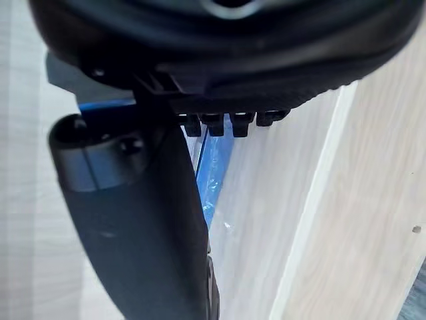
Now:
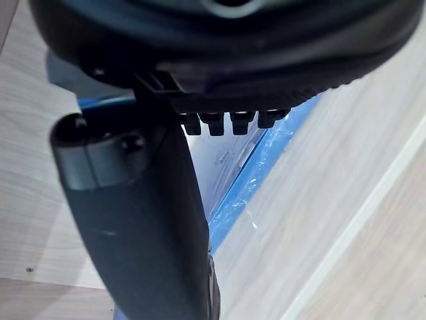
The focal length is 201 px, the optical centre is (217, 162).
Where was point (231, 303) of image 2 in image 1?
[227, 305]
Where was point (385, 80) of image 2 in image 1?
hidden
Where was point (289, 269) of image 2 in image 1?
[265, 259]
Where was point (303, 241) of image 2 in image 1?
[269, 229]
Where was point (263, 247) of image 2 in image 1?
[239, 243]
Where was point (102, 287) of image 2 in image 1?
out of view
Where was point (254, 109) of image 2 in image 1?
on the gripper
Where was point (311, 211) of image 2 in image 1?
[269, 197]
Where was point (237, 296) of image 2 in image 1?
[230, 297]
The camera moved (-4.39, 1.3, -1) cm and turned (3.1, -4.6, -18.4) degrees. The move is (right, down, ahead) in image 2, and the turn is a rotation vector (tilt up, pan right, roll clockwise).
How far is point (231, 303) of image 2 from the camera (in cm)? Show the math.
Same point in image 1: (227, 305)
Lens distortion: small
Without the rotation = (227, 305) rotated by (-3.1, 4.6, 18.4) degrees = (194, 320)
Shift in x = 194 − 231 = -37 px
Pixels from centre = 194 − 217 = -23 px
Depth = (focal length × move right − pixels from centre × move ahead) / shift = (201 × (-4.39) − (-23) × (-1)) / (-37) = (-882.39 − 23) / (-37) = -905.39 / (-37) = 24.5 cm
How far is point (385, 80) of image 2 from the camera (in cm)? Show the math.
Same point in image 1: hidden, so can't triangulate
Estimated depth ≈ 19.6 cm
